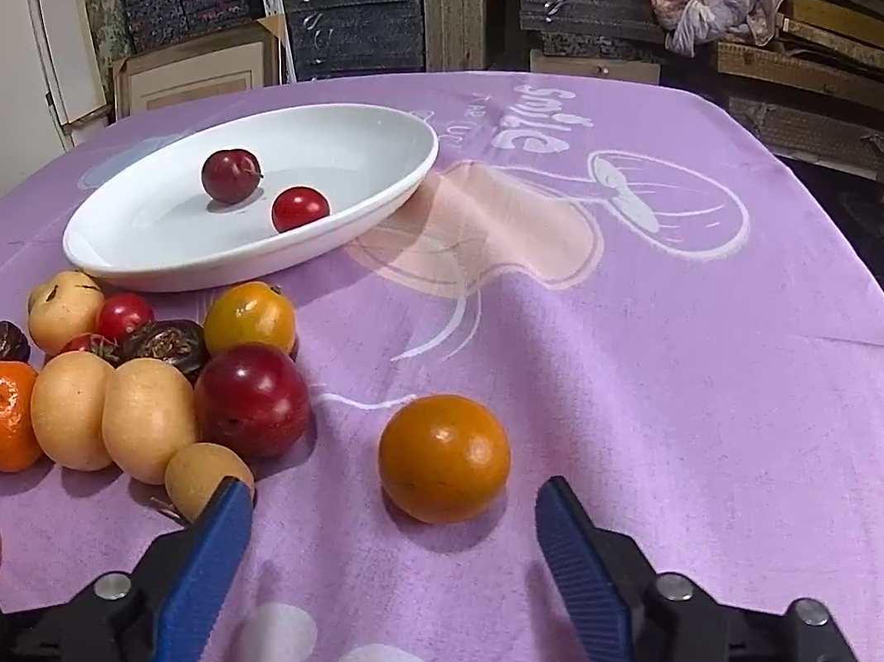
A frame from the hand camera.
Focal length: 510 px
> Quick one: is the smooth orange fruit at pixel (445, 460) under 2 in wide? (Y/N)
Y
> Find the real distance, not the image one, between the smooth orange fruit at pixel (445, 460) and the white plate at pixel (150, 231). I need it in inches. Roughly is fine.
11 in
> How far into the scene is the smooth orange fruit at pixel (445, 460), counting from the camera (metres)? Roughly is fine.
0.13 m
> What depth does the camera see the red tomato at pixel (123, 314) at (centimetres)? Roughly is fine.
22 cm
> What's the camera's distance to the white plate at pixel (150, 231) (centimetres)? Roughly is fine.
33 cm
